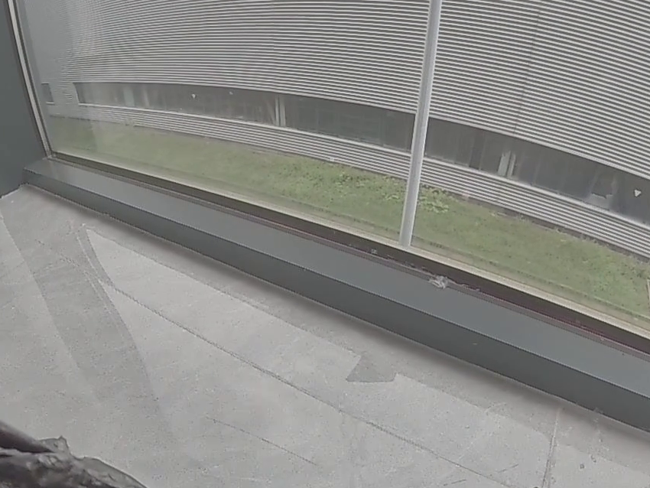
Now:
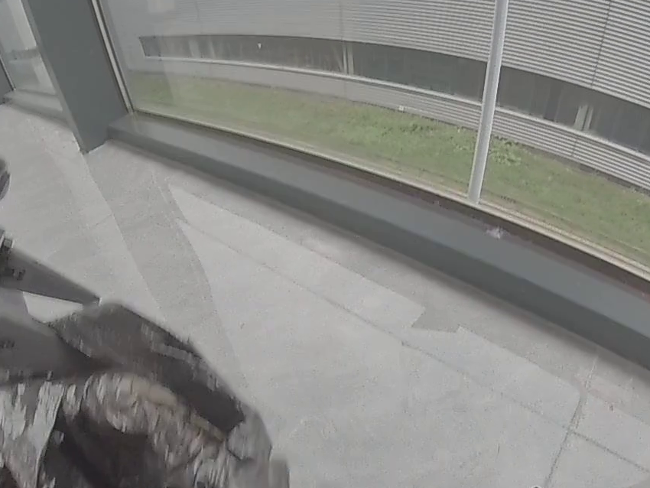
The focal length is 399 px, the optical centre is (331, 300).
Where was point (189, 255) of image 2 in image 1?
[105, 312]
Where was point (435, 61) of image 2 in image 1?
[367, 108]
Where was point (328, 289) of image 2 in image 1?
[256, 348]
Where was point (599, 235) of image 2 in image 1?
[536, 280]
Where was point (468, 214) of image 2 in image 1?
[408, 262]
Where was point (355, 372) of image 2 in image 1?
[288, 439]
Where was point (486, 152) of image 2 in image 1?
[416, 201]
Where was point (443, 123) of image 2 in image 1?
[373, 173]
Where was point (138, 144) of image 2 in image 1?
[55, 189]
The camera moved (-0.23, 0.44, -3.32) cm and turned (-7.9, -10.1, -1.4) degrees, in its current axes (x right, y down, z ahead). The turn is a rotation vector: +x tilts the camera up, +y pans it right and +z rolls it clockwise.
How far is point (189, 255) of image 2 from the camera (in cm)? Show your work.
Same point in image 1: (105, 312)
Lens distortion: too large to triangulate
Depth by eye ≈ 57.7 cm
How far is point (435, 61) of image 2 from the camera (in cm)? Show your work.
Same point in image 1: (367, 108)
Lens distortion: too large to triangulate
Depth by eye ≈ 42.8 cm
